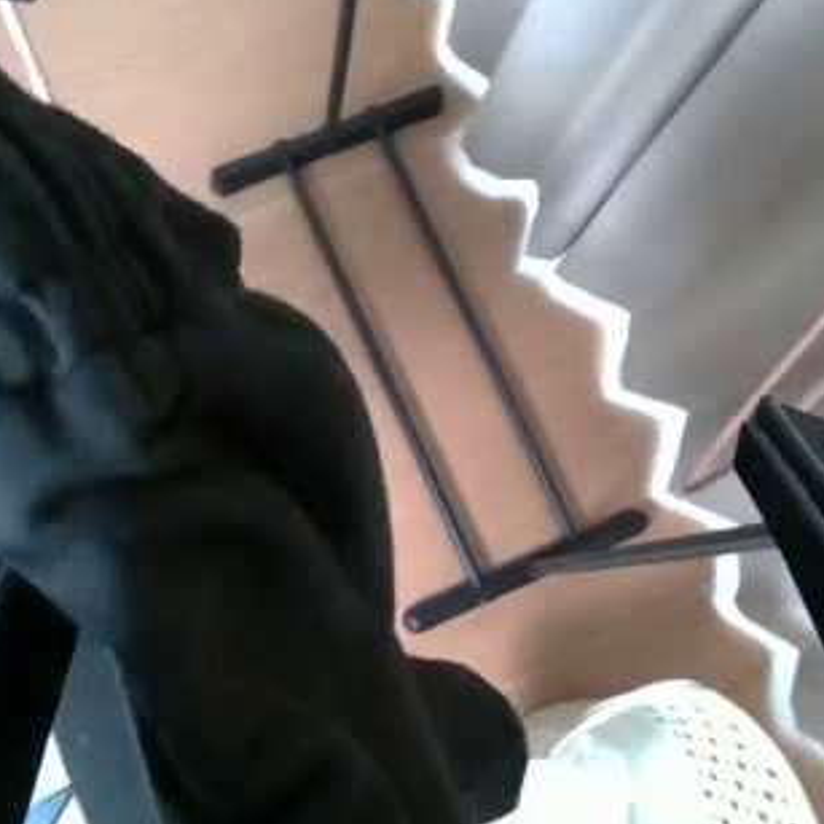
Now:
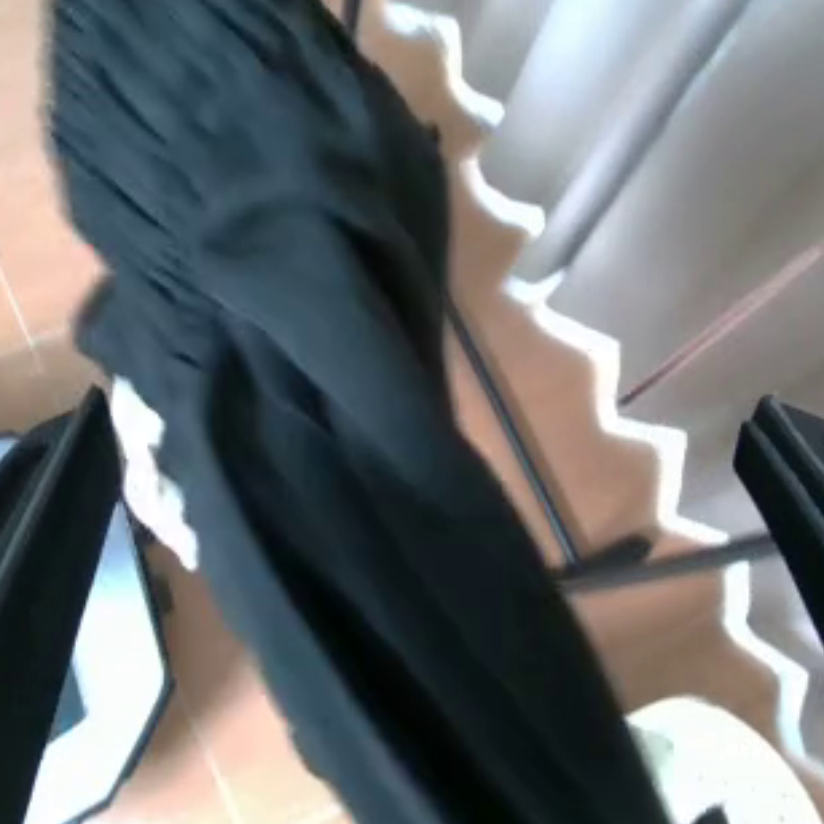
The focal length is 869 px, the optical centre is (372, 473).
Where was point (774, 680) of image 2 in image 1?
[764, 656]
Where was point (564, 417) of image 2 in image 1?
[567, 388]
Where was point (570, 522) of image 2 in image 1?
[567, 496]
